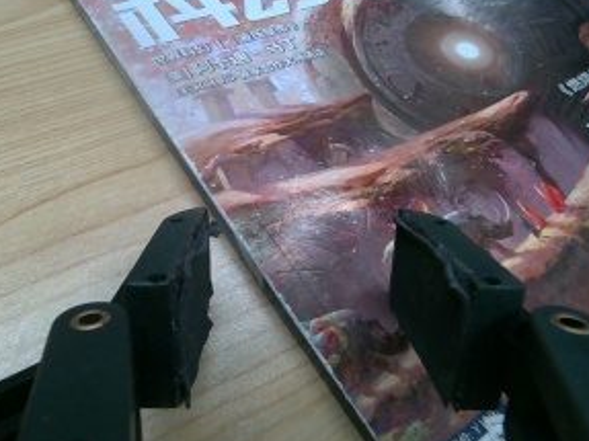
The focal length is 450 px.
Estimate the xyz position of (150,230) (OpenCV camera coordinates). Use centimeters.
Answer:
(-3.8, 0.3, 11.6)

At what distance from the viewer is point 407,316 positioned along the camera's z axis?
90mm

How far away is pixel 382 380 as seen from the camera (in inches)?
4.04

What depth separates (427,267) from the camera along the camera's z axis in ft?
0.27

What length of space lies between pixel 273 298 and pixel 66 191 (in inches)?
2.52

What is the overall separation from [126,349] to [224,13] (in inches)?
5.77

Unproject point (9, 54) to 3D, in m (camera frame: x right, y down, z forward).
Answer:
(-0.098, -0.057, 0.144)

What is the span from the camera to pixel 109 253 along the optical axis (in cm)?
11.0

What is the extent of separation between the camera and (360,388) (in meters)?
0.10

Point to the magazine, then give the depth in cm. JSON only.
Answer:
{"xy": [397, 148], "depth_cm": 14.7}

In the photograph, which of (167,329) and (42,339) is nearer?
(167,329)

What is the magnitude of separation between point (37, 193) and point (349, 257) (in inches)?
3.39

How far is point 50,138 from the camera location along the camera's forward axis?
12.7 centimetres

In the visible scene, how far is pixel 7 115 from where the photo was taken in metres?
0.13

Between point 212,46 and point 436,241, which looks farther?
point 212,46

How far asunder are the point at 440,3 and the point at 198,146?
12.6 centimetres

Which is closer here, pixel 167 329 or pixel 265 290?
pixel 167 329

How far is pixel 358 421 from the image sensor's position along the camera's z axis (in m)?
0.10
